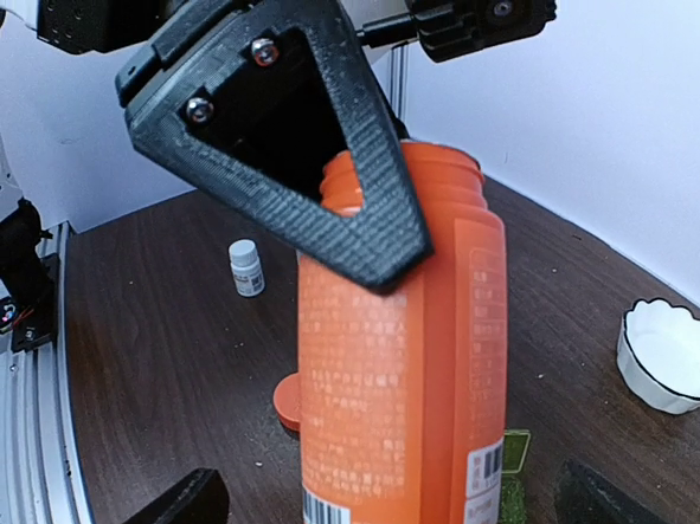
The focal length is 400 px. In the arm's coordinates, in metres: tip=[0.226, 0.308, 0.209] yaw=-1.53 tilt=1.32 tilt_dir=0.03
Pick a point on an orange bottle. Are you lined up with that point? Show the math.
Orange bottle: at (404, 367)
Spot straight below the gripper: (391, 496)
Offset right in the image ≈ 0.001 m
Offset up in the image ≈ 0.012 m
Image right, in the arm's axes = (cos(yaw), sin(yaw)) = (cos(-1.53), sin(-1.53)) = (0.041, -0.999)
Image up, in the arm's axes = (-sin(yaw), cos(yaw)) = (0.999, 0.041)
Move = offset right * image right + offset up * image up = 0.001 * (0.041, -0.999) + 0.012 * (0.999, 0.041) = (0.012, -0.001) m
Target = tip + move = (0.226, 0.308) + (0.012, -0.001) = (0.238, 0.307) m
Length of the move = sqrt(0.012^2 + (-0.001)^2) = 0.012 m
Lined up (within 0.02 m)? 0.012 < 0.02, so yes
